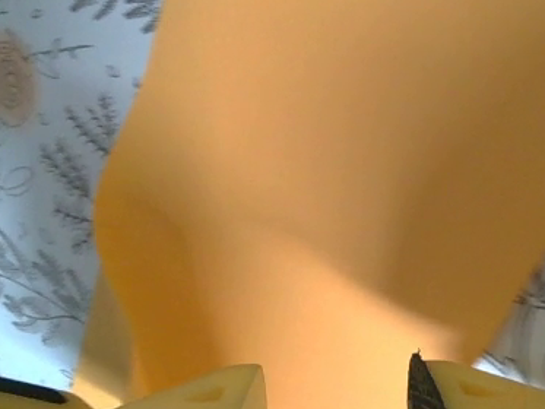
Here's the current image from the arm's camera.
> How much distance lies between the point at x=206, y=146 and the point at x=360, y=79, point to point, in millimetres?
The distance is about 43 millimetres.
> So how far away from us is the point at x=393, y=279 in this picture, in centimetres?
About 10.7 centimetres.
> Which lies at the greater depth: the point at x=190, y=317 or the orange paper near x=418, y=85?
My answer is the point at x=190, y=317.
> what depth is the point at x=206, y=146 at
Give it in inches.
The camera is 5.2 inches from the point at x=206, y=146.
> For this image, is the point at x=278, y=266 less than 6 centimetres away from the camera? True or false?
False
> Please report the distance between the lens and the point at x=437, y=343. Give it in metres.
0.105 metres or so.
